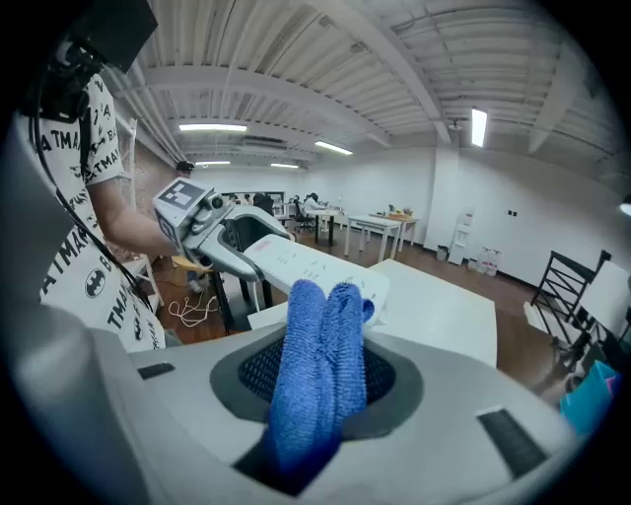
33 feet — is the spot at column 353, row 239 closer than that to the camera?
Answer: yes
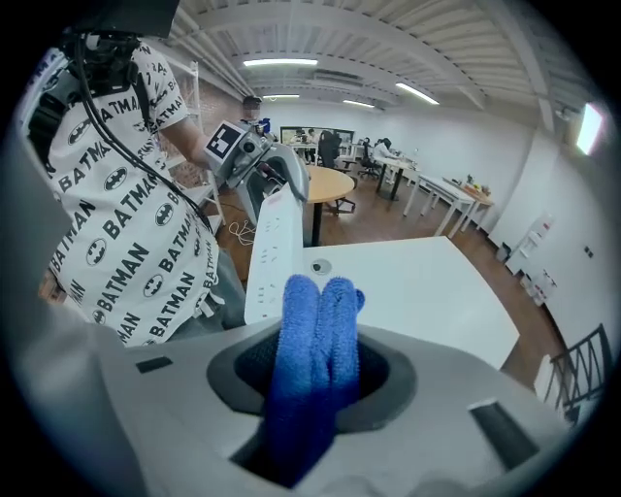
0.51 feet — is the spot at column 389, row 324 closer than that to the camera?
Answer: no
